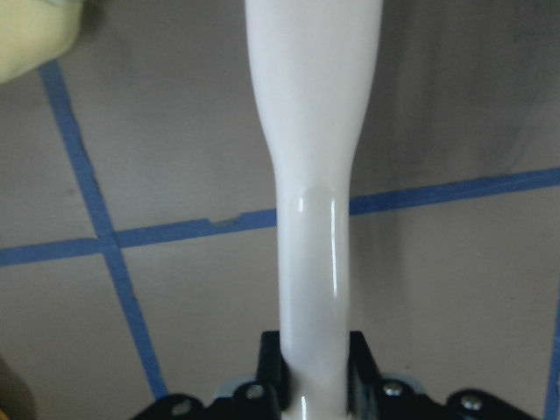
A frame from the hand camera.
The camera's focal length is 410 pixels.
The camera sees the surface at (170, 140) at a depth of 192 mm.
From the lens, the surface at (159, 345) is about 236 mm away.
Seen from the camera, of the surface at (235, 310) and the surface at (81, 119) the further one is the surface at (235, 310).
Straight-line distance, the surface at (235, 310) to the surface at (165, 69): 131 mm.
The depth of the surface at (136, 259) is 215 mm.
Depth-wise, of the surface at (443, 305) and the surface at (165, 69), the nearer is the surface at (165, 69).
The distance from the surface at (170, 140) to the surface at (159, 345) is 121 mm.
